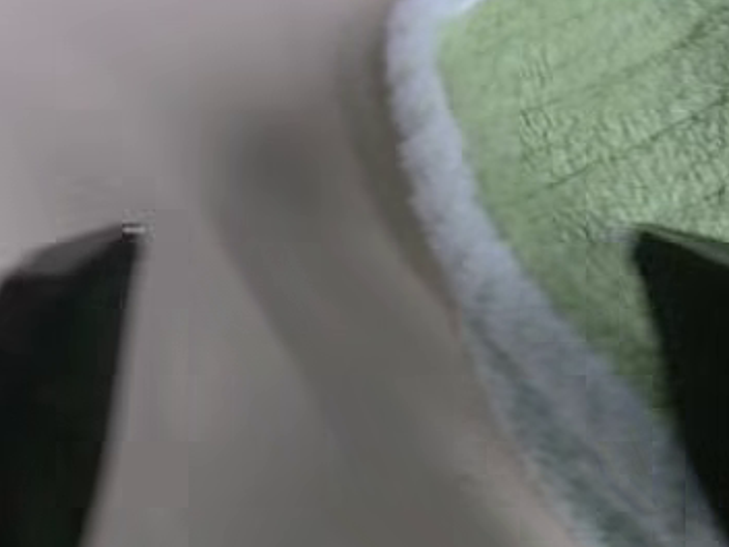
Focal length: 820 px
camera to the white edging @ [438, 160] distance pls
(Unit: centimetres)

Roughly 13.3 centimetres.

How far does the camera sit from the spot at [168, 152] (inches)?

Roughly 5.5 inches.

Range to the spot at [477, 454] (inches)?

Roughly 4.8 inches.

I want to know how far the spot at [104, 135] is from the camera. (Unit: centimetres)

Roughly 14.2 centimetres.

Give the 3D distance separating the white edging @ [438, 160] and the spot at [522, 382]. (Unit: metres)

Roughly 0.037 metres.

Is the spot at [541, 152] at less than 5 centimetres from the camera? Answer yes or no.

No.

